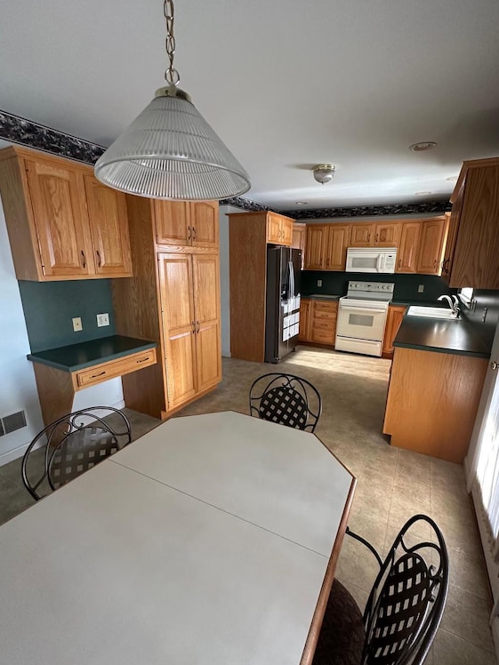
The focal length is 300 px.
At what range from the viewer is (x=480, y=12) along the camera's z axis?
3.67ft

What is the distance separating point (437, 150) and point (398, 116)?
821mm

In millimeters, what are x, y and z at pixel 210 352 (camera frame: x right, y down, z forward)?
(-452, 245, 3540)

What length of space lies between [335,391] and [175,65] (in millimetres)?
3300

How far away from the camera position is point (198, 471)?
126 cm

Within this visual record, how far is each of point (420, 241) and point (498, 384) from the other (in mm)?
3533

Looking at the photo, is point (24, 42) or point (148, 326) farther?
point (148, 326)

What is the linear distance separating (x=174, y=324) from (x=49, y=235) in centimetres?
121

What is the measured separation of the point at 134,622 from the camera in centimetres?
72

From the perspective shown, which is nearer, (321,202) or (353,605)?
(353,605)

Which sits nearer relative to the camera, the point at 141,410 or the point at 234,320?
the point at 141,410

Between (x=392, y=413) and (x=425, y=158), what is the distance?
88.9 inches

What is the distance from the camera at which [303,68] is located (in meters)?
1.49

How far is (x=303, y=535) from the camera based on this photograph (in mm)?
964

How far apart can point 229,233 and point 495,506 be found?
13.5 feet

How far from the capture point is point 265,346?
4.66m

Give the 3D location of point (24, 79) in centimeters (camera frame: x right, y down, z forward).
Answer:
(-118, -132, 166)

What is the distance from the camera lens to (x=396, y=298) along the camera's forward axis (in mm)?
5274

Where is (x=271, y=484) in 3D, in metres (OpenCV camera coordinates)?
(0.09, 0.62, 1.19)

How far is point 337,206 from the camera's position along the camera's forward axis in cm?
524

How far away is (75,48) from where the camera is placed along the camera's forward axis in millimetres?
1407

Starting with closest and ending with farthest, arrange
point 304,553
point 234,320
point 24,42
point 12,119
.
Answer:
point 304,553, point 24,42, point 12,119, point 234,320

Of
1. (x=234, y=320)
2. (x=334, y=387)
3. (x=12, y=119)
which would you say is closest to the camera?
(x=12, y=119)
